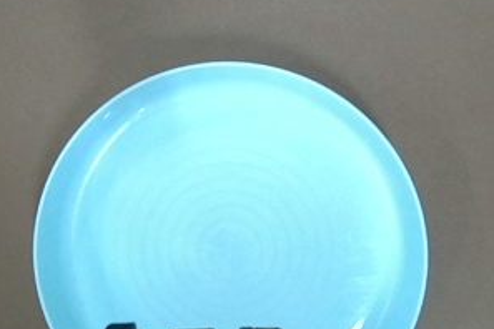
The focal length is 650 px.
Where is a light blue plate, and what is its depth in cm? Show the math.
Location: (228, 196)
Edge pixels: (39, 206), (425, 240)
Size in pixels = sqrt((425 - 39)^2 + (240 - 206)^2) = 387 px
Real size ≈ 18.2 cm
Depth = focal length * real size / size in pixels = 650 * 18.2 / 387 = 30.6 cm
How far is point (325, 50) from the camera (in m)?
0.309
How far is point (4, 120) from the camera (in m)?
0.320
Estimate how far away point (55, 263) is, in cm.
31.4
